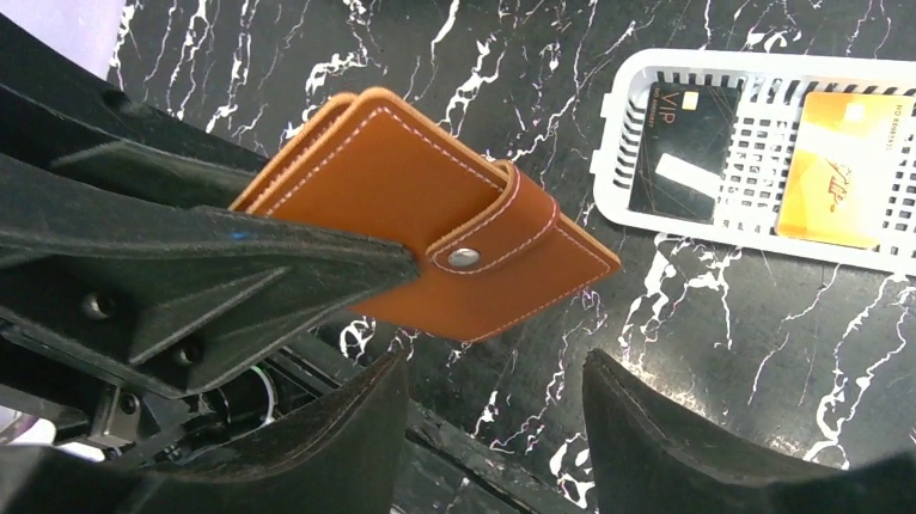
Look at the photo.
To move the white basket at pixel (x=776, y=78) toward the frame edge it is already nearest, should the wrist yaw right or left?
Left
In the camera's view, would moving the gripper a little to the left bring it sideways nearer to the yellow-orange card at pixel (x=849, y=136)?
No
Pulling the yellow-orange card at pixel (x=849, y=136) toward the side edge of the photo it's closest to: left or right?
Right
